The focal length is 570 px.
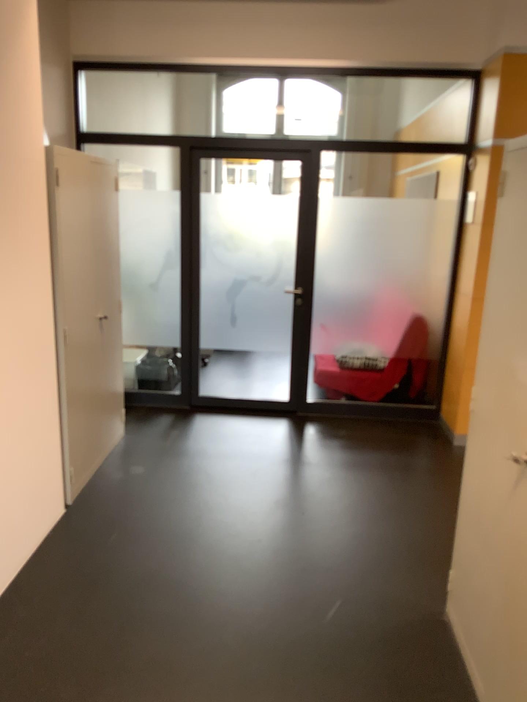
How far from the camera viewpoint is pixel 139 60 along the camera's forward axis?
4234mm

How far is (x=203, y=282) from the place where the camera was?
457 cm

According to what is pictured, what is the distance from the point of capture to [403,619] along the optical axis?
2371 mm

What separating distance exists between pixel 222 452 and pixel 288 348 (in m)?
1.12

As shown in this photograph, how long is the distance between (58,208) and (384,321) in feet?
8.77

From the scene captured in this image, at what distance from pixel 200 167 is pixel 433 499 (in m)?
2.89

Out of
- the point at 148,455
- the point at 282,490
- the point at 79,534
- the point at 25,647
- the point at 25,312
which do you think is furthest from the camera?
the point at 148,455

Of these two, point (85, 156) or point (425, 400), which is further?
point (425, 400)

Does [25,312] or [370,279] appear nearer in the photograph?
[25,312]

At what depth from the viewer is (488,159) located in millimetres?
3752

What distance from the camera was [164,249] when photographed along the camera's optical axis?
453 cm

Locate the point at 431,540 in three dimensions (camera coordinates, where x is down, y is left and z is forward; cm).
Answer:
(101, -86, 293)

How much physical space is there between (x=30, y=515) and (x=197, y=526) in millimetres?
827

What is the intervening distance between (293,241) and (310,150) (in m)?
0.67

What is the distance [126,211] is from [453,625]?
356 cm

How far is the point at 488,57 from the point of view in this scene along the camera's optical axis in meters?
3.93

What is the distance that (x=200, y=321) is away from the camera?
15.2 ft

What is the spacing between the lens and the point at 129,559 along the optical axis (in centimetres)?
270

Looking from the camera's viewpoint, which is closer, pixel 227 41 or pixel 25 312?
pixel 25 312

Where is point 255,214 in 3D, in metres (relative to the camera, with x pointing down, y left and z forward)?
(-1.00, 0.06, 4.43)

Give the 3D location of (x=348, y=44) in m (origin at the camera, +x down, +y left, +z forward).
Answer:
(-2.10, -0.60, 4.02)

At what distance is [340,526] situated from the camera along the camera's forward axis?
3045 millimetres

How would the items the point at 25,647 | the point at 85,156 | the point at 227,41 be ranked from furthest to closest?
the point at 227,41
the point at 85,156
the point at 25,647
